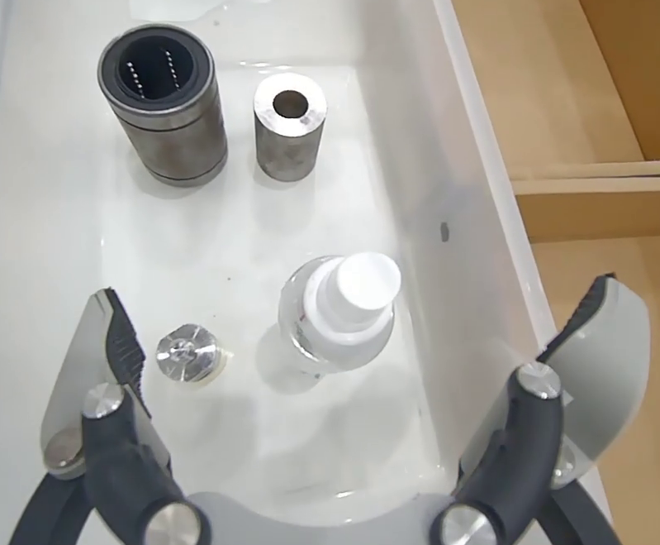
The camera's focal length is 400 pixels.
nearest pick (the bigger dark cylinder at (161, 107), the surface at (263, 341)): the bigger dark cylinder at (161, 107)
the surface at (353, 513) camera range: 20.7 cm
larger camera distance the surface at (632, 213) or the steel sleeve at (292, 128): the surface at (632, 213)
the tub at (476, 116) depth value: 15.9 cm
